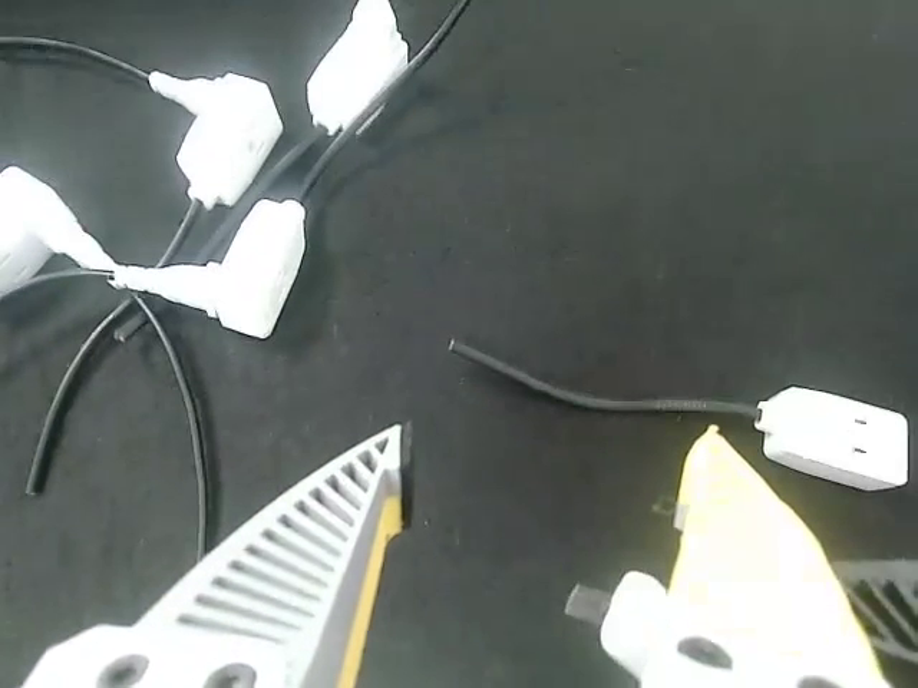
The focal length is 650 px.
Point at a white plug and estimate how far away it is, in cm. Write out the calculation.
Pixel: (237, 128)
Opposite edges: (182, 142), (275, 109)
Size in pixels = √((275 - 182)² + (142 - 109)²) = 99 px
Actual size ≈ 4.3 cm
Distance = focal length × actual size / size in pixels = 650 × 4.3 / 99 = 28.2 cm
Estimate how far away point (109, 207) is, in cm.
27.8
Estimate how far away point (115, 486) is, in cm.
24.0
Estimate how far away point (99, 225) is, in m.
0.275
